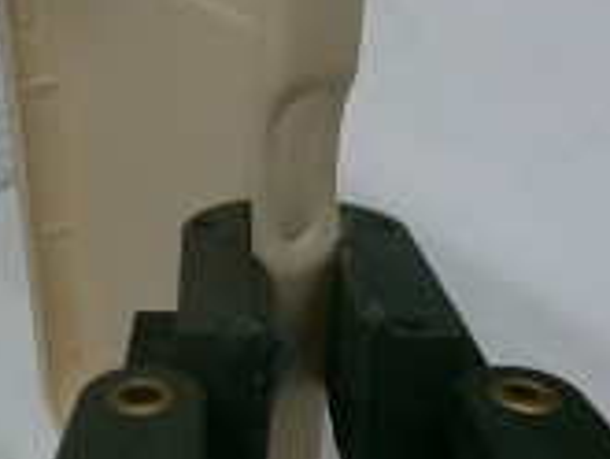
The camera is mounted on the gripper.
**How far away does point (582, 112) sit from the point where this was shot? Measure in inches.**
12.0 in.

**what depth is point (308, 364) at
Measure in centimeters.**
9.1 cm.

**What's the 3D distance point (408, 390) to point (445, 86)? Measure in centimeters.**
25.7 cm.

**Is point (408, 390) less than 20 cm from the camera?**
Yes.

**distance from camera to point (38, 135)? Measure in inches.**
5.1 in.

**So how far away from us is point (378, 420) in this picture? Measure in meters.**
0.074 m.

